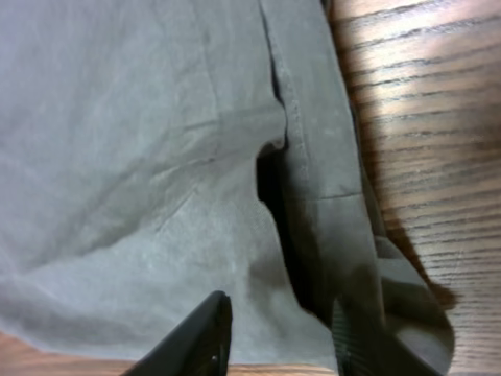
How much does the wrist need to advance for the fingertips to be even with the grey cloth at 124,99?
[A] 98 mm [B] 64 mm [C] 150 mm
[A]
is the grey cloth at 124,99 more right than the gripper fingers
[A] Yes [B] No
[B]
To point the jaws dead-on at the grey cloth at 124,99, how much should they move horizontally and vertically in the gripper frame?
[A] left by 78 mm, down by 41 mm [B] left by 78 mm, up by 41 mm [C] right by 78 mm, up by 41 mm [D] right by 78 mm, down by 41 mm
[B]
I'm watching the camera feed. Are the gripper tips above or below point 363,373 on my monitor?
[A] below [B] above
[B]
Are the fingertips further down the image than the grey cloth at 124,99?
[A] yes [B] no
[A]
